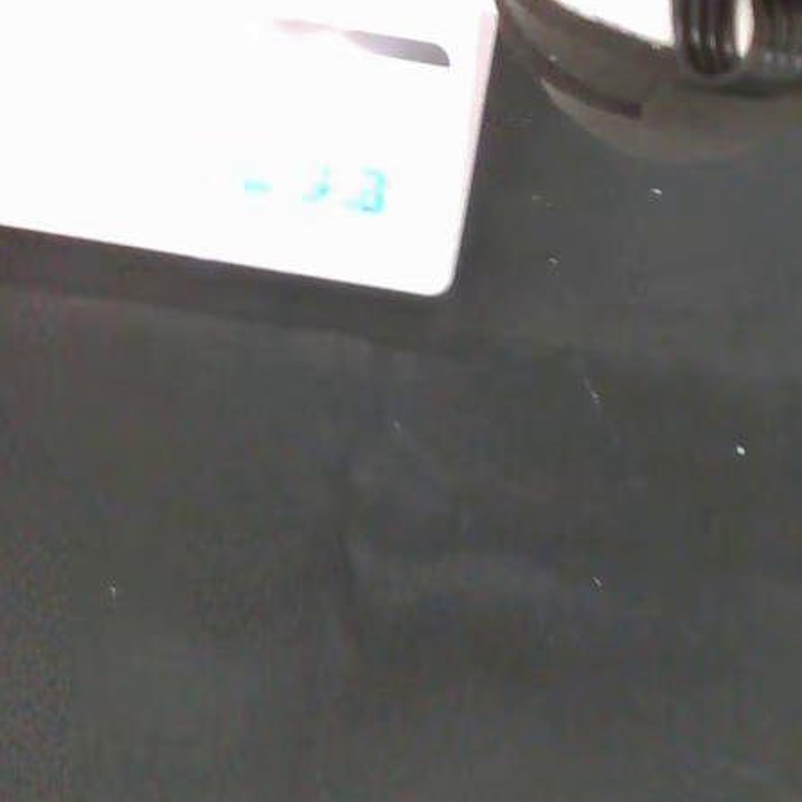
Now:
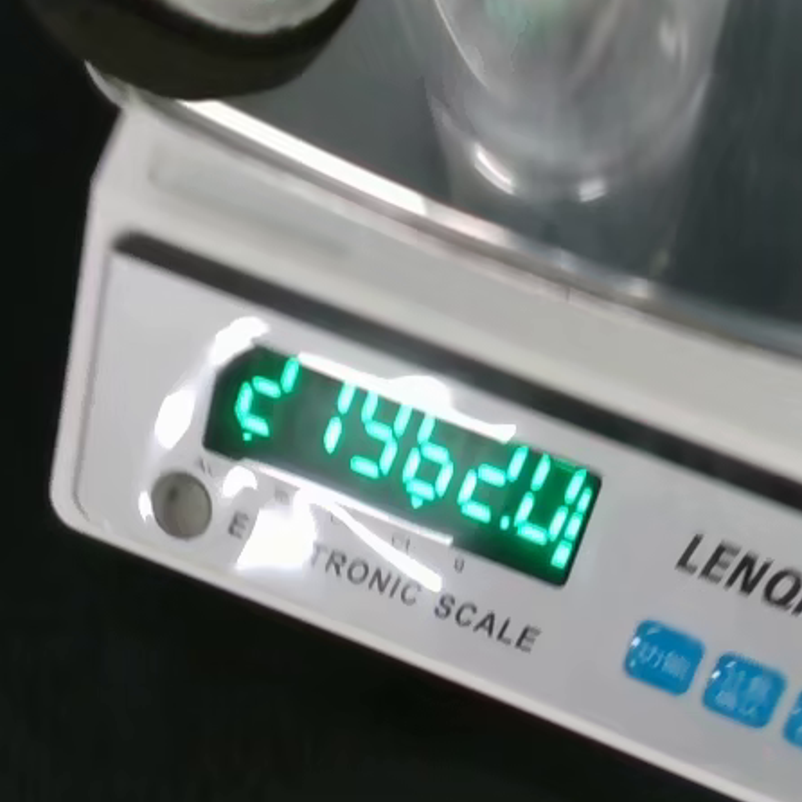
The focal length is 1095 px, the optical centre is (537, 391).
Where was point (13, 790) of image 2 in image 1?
out of view
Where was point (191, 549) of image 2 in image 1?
out of view
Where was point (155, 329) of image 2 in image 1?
out of view
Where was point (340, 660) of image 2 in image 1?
[68, 256]
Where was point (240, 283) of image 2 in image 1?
out of view
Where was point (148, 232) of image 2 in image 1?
out of view
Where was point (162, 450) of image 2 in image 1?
out of view
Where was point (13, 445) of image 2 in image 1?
out of view
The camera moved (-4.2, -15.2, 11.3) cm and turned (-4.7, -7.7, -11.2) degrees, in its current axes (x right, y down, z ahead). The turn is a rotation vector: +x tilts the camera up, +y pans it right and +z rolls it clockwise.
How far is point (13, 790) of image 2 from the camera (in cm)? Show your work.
Same point in image 1: out of view, so can't triangulate
Estimated depth ≈ 23.8 cm
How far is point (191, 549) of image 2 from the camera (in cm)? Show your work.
Same point in image 1: out of view, so can't triangulate
Estimated depth ≈ 21.9 cm
